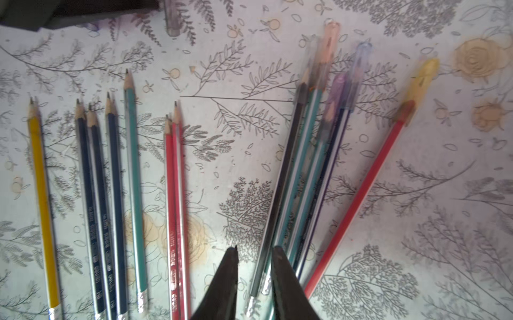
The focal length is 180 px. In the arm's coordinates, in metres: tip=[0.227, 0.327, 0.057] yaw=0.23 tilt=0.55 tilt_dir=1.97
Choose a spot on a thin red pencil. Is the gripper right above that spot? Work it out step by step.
Thin red pencil: pixel (168, 135)
Spot straight below the gripper: (260, 231)
Offset right in the image ≈ -0.072 m
Offset up in the image ≈ 0.070 m
Image right, in the arm's axes = (cos(yaw), sin(yaw)) = (cos(0.23), sin(0.23)) = (0.974, 0.228)
Image up, in the arm's axes = (-sin(yaw), cos(yaw)) = (-0.228, 0.974)
Move = offset right × image right + offset up × image up = -0.072 × (0.974, 0.228) + 0.070 × (-0.228, 0.974) = (-0.086, 0.052) m
New position = tip + move = (0.227, 0.327) + (-0.086, 0.052) = (0.141, 0.379) m
Distance to move = √((-0.086)² + 0.052²) = 0.100 m
Lined up (within 0.02 m)? 0.100 ≥ 0.02, so no
